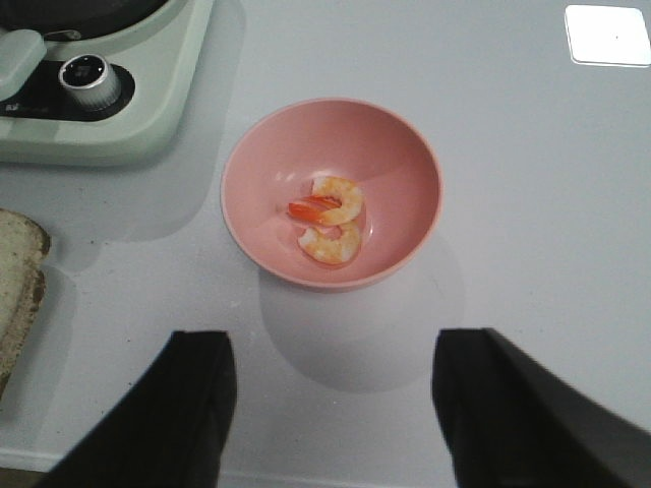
- distance from the pink bowl near <333, 194> to pixel <254, 158> (millimeters): 61
- lens-to-pink bowl near <333, 194> distance (millimeters): 351
- range to pixel <254, 158> (millimeters): 328
- distant one of pixel <296, 27>, pixel <473, 470>: pixel <296, 27>
- point-to-point distance pixel <296, 27>–pixel <237, 185> (millimeters): 205
